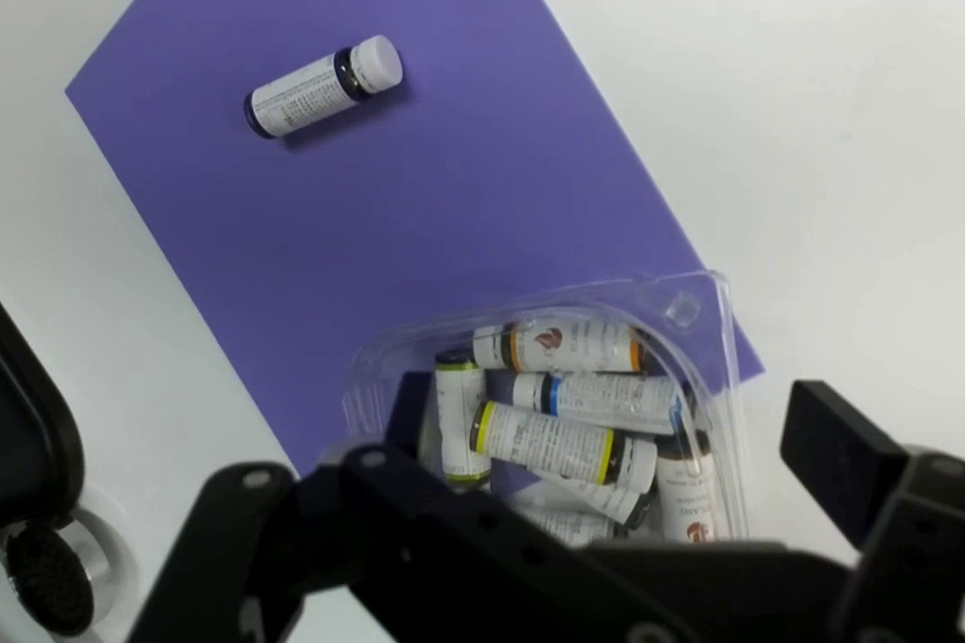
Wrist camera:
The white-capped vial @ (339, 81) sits 0.295 m from the camera.
